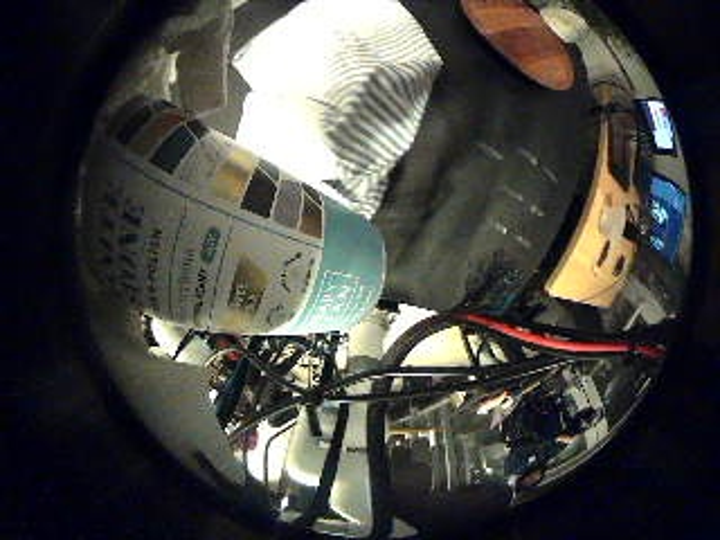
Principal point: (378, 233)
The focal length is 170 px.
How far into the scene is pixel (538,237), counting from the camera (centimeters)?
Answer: 27.4 centimeters
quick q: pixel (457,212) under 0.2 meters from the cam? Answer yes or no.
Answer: no
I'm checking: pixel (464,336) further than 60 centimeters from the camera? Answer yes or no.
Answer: yes
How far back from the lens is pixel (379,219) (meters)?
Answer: 0.272 meters
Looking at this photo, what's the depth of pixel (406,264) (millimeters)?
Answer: 297 millimeters
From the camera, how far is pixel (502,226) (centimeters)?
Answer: 26.9 centimeters
